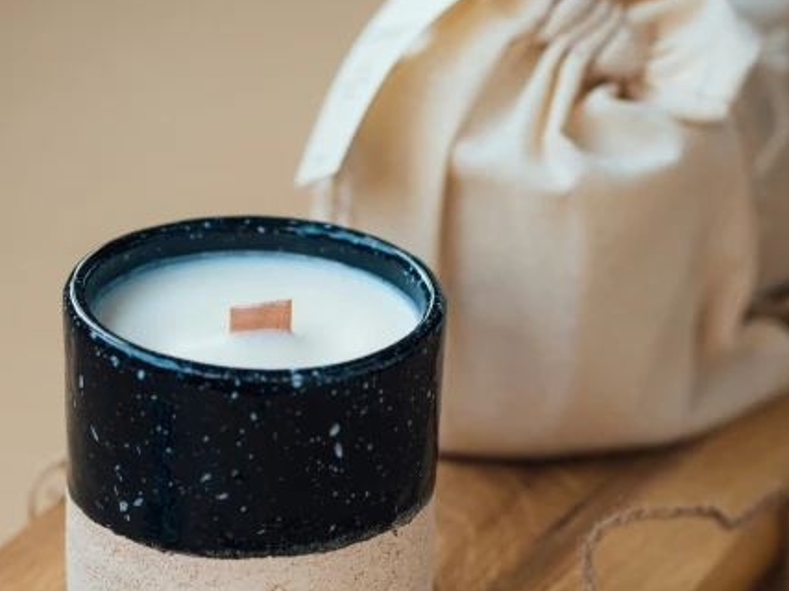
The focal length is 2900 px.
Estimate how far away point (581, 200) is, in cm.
69.2
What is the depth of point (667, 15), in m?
0.716
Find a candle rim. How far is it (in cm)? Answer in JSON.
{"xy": [254, 233], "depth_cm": 65.0}
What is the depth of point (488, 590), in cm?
68.0
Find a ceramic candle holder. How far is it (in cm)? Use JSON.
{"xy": [250, 488], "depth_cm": 60.0}
